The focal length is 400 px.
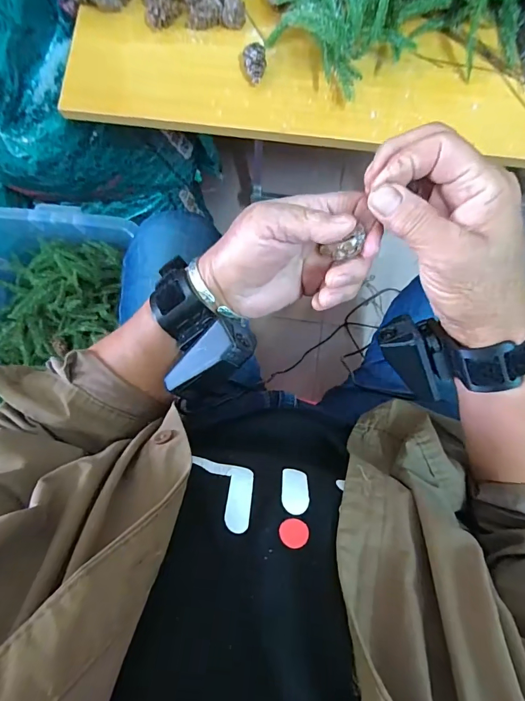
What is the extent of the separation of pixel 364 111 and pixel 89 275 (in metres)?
0.487

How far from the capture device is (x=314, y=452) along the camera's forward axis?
287 mm

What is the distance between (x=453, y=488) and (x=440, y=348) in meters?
0.116

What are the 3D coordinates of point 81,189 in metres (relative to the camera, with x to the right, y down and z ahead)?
(-0.296, -0.263, 0.644)

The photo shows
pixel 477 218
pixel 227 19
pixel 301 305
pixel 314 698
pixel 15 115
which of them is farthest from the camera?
pixel 301 305

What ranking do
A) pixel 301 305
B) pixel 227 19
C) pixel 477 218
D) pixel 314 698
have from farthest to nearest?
pixel 301 305
pixel 227 19
pixel 477 218
pixel 314 698

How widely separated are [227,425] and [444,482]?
0.173 meters

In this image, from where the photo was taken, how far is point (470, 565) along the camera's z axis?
0.642 ft

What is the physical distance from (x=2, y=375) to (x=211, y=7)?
408 mm

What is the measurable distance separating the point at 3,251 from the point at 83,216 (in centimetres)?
24.4

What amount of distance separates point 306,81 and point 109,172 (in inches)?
14.05

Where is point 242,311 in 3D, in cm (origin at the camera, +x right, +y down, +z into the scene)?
(-1.5, -2.8, 28.9)

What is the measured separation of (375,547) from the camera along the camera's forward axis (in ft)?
0.683

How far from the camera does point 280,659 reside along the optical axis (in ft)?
0.539

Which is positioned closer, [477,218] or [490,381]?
[477,218]

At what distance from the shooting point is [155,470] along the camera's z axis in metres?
0.232

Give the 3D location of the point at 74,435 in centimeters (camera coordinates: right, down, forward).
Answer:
(-13.7, 6.2, 28.8)

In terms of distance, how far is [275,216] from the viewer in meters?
0.244

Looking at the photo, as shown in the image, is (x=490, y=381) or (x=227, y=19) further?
(x=227, y=19)

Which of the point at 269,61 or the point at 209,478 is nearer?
the point at 209,478

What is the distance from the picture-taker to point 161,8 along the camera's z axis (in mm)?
401

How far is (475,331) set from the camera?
0.788ft

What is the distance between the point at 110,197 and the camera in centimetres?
68.8
